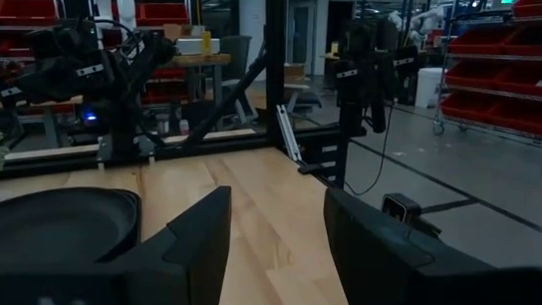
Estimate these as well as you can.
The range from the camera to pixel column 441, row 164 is 2.98m.
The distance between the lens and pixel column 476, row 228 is 2.02m.
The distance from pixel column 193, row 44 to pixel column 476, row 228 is 2.21m.
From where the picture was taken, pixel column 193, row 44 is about 2.27m away.
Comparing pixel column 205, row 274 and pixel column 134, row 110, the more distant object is pixel column 134, row 110.
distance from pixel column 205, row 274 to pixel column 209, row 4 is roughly 5.58m
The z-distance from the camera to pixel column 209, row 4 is 5.03m.
